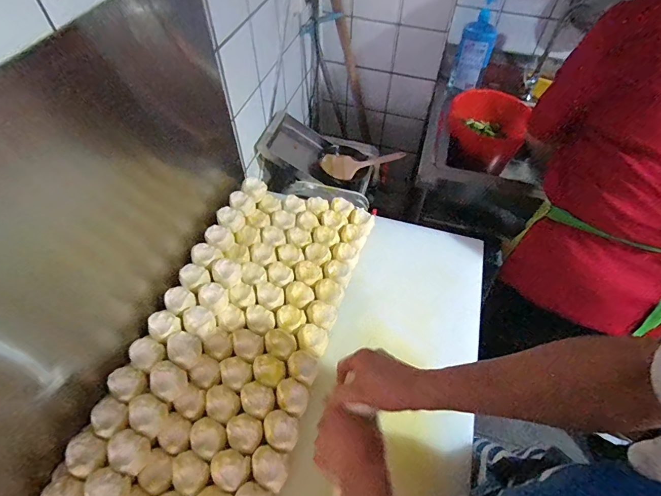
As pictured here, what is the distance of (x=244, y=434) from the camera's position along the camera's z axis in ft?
1.876

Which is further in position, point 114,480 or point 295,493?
point 295,493

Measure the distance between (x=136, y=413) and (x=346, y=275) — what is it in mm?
435

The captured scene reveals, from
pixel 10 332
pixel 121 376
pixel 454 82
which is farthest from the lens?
pixel 454 82

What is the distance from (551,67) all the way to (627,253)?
0.899 m

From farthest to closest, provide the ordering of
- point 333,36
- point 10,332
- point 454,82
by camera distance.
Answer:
point 454,82 → point 333,36 → point 10,332

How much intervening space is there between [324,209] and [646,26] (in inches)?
26.68

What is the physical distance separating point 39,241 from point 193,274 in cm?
33.5

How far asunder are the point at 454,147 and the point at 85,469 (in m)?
1.253

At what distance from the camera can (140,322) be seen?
0.677 m

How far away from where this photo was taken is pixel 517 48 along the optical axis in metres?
1.278

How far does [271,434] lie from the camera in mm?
572

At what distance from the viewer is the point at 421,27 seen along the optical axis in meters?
1.161

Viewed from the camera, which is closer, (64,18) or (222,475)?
(222,475)

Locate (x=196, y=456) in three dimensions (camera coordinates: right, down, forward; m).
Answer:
(-0.202, 0.315, 0.558)

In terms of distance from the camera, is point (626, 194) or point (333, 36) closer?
point (626, 194)

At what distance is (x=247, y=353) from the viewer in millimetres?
644

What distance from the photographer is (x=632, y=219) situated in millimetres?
651

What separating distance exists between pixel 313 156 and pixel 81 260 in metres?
0.647

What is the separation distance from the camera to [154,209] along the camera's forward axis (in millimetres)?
906

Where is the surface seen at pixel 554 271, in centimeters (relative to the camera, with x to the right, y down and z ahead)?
(45.1, 4.8, 73.1)

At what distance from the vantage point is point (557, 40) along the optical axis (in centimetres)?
122.8

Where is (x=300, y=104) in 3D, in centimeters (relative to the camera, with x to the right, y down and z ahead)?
(-10.5, -50.3, 129.1)
